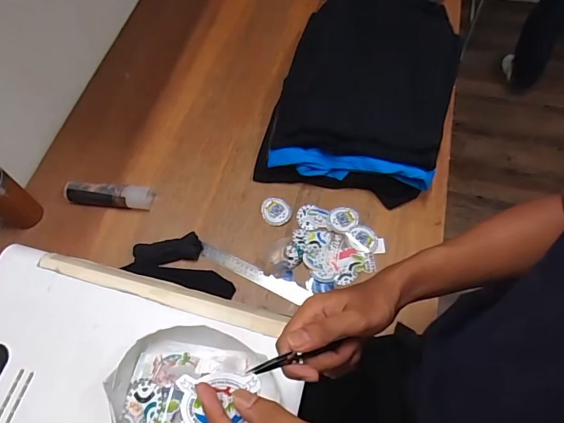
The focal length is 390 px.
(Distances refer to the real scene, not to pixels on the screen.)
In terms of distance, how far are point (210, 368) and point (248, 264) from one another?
0.869 feet

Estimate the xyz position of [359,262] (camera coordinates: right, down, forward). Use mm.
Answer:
(149, 98, 758)

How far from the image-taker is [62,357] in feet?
1.77

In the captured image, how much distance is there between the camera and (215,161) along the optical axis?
880 millimetres

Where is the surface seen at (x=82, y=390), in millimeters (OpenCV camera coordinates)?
(-267, 238, 521)

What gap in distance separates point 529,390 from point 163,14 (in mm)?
1131

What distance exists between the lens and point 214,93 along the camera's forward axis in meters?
0.98

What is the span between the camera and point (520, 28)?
1.95 metres

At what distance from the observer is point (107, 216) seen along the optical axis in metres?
0.83

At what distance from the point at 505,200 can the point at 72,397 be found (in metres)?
1.73

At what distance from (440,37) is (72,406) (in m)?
1.39

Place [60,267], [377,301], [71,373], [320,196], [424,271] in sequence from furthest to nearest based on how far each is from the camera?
[320,196] > [60,267] > [71,373] > [424,271] > [377,301]

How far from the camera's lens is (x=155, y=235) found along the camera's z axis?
78.8 cm

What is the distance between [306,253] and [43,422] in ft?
1.56

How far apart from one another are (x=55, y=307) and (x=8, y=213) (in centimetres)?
31.9

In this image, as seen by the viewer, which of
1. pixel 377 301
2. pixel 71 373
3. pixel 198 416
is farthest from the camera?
pixel 71 373

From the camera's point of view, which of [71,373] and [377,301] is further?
[71,373]

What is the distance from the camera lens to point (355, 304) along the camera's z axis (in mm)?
350

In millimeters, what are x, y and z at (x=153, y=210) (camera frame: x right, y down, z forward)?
(-270, -2, 821)

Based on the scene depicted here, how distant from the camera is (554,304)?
1.061 ft

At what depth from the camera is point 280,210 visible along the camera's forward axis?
2.636 ft

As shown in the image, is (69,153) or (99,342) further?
(69,153)
